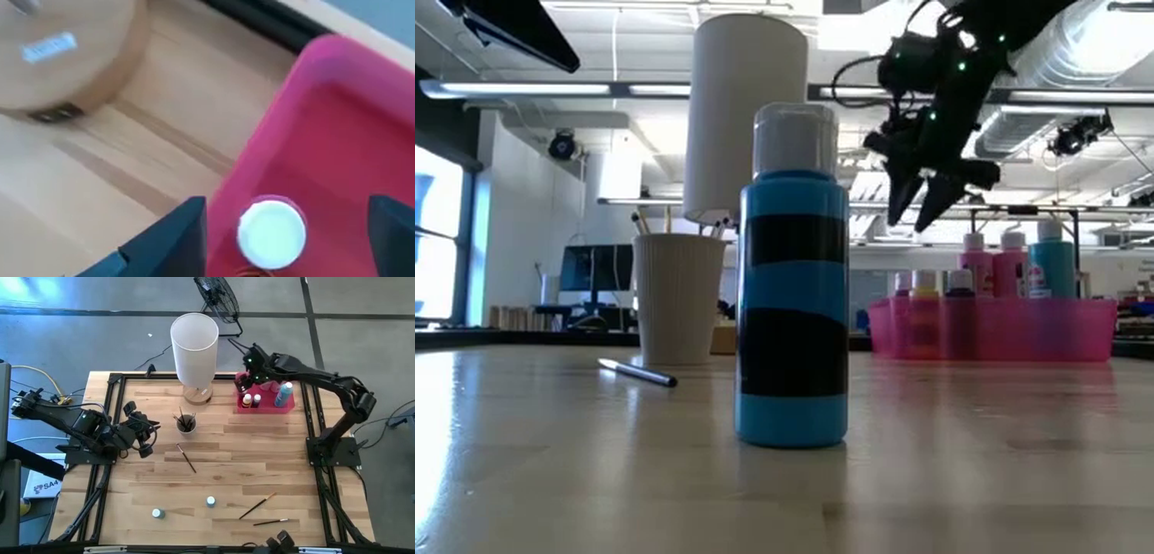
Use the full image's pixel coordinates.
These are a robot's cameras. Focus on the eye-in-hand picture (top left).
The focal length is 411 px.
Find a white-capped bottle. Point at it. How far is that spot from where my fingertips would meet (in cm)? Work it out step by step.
Where the fingertips would meet: at (294, 209), depth ~ 10.9 cm
White-capped bottle: at (270, 233), depth ~ 16.3 cm
Ahead = object depth - fingertip depth = 16.3 - 10.9 = 5.4 cm
Right of the fingertips ~ -0.4 cm
Down from the fingertips ~ 1.9 cm
Distance = sqrt(ahead**2 + right**2 + down**2) = sqrt(5.4**2 + (-0.4)**2 + 1.9**2) = 5.7 cm
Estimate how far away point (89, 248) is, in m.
0.27
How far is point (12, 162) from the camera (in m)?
0.28
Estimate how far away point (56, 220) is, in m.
0.27
